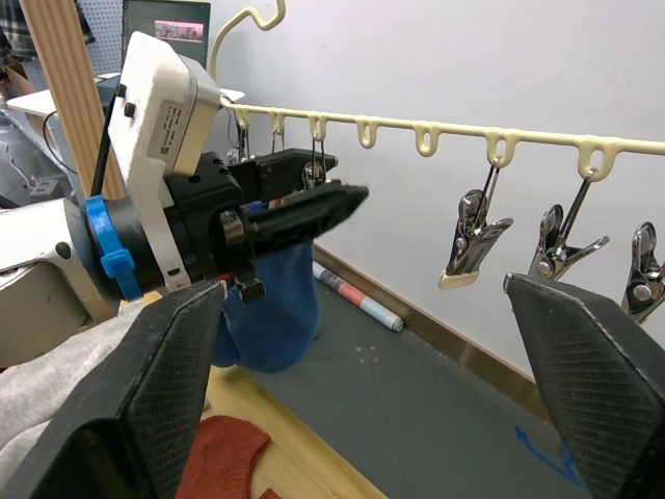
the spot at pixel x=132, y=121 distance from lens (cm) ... 15
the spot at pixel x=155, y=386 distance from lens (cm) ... 7
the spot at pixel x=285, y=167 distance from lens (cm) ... 24
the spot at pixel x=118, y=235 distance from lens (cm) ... 18
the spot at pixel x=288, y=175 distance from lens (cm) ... 25
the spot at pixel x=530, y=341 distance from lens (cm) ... 10
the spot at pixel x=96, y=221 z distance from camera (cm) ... 18
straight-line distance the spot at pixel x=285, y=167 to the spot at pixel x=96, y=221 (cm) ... 11
